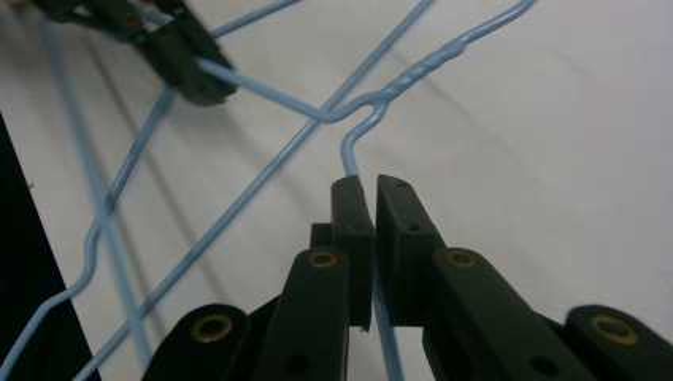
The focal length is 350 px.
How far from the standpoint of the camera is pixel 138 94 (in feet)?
0.693

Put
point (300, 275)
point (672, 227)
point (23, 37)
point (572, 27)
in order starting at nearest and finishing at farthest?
1. point (300, 275)
2. point (672, 227)
3. point (572, 27)
4. point (23, 37)

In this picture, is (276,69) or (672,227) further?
(276,69)

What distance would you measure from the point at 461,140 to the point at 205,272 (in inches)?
5.76

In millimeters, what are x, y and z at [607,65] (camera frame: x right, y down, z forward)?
(151, -69, 190)

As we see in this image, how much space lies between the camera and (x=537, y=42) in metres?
0.200

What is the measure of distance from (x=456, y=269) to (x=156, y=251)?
157mm

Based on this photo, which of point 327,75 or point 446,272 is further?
point 327,75

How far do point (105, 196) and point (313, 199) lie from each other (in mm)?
115

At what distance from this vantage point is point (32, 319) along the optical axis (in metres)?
0.162

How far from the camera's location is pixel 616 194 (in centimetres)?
16.4

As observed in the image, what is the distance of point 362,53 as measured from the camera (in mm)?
208

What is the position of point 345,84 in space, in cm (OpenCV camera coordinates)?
(0.5, -6.1, 20.0)

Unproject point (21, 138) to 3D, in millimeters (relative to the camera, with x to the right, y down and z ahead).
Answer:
(-189, -31, 206)

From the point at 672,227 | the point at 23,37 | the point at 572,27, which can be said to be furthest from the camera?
the point at 23,37

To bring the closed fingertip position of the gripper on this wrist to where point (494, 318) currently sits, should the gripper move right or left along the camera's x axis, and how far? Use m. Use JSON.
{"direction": "right", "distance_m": 0.016}

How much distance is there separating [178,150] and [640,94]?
0.253 metres

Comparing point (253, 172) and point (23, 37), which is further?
point (23, 37)

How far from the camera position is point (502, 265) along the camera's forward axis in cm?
15.7

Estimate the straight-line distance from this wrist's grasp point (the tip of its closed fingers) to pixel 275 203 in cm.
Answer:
7.7

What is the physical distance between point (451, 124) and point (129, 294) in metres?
0.185

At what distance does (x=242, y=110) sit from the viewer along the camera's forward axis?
0.201m

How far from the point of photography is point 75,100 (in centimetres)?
21.3

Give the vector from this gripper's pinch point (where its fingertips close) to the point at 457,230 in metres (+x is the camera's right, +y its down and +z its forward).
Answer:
(0.049, 0.013, 0.052)

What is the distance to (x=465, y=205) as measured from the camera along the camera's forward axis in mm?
169

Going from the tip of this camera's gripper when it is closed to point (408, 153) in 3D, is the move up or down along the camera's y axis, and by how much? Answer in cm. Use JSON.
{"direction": "up", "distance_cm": 2.6}

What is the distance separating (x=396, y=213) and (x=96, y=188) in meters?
0.183
